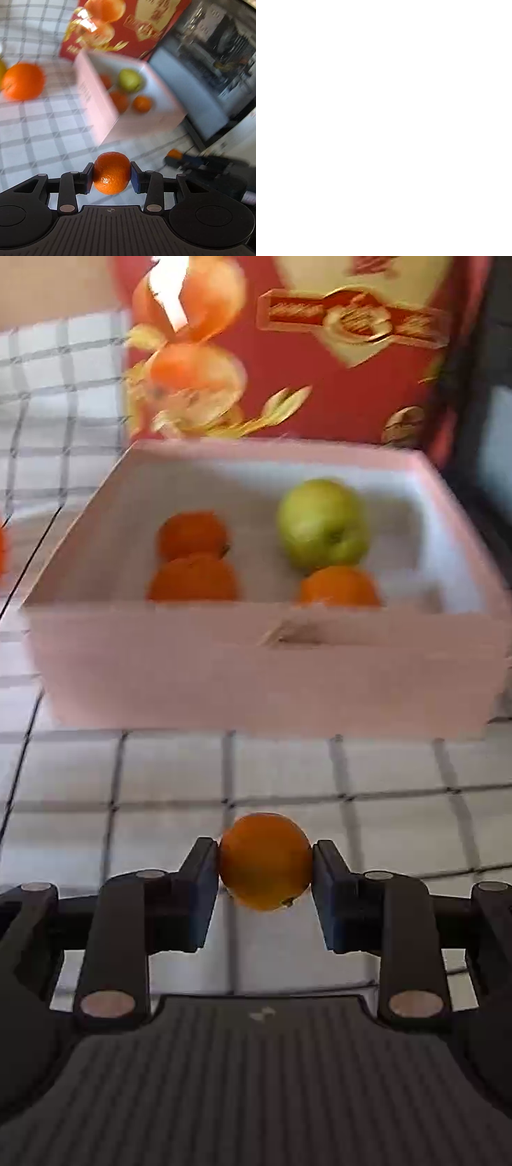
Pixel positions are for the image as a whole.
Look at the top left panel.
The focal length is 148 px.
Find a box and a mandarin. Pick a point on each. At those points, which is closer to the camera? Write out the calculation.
Box: at (94, 102), depth ~ 23.8 cm
Mandarin: at (112, 169), depth ~ 12.7 cm
Depths: 12.7 < 23.8
Closer: mandarin
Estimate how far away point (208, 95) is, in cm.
30.6
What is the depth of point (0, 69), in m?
0.18
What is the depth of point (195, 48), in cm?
33.9
